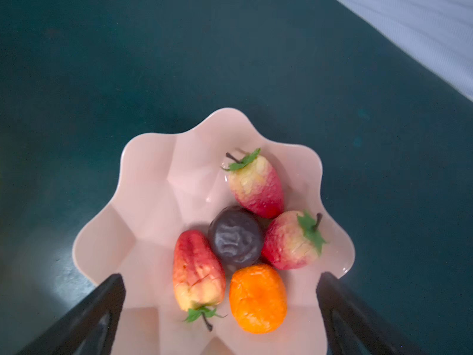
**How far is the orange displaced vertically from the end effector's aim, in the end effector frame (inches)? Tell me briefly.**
You need 3.9 in down.

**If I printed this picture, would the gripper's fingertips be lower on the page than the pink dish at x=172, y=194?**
Yes.

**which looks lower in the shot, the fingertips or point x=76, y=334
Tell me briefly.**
Point x=76, y=334 is lower in the shot.

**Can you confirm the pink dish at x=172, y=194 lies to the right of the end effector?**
No.

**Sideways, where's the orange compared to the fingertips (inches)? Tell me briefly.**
Approximately 1.7 in to the right.

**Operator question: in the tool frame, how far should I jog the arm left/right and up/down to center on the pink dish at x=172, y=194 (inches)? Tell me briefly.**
Move 1.9 in to the left and 1.5 in down.

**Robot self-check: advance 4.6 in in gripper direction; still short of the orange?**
No.

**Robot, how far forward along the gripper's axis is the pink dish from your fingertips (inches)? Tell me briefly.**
Around 5.6 in to go.

